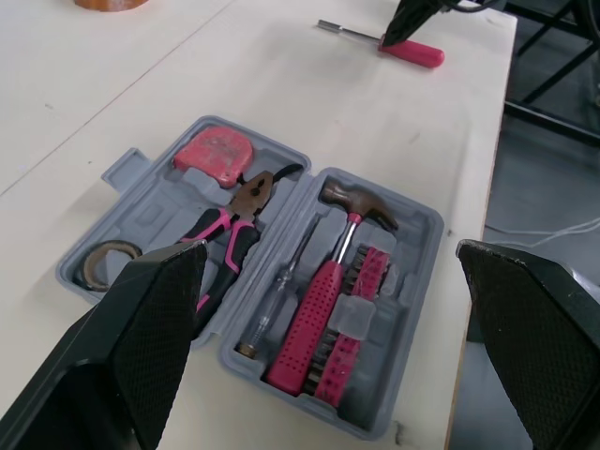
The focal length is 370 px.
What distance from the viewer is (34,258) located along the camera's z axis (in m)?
0.28

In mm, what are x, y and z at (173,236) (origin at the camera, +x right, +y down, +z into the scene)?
(-101, 10, 294)

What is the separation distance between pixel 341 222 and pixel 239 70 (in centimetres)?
24.3

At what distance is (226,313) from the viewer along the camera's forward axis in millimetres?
263

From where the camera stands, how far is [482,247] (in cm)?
9.4

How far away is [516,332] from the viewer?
0.249 ft

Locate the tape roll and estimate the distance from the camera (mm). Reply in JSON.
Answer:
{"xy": [104, 262], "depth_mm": 276}

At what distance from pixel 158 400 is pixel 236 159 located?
0.929ft

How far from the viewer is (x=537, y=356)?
0.07 metres

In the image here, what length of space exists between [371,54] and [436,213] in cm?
27.4

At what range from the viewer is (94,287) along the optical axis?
264 mm

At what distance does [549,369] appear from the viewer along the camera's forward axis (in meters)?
0.07

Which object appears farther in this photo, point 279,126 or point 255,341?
point 279,126

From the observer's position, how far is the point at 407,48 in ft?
1.62

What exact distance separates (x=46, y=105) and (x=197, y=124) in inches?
6.24

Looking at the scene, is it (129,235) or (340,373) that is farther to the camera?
(129,235)

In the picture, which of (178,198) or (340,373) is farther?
(178,198)

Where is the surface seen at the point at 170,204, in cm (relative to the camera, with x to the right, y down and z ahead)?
(-11.0, -1.6, 31.2)
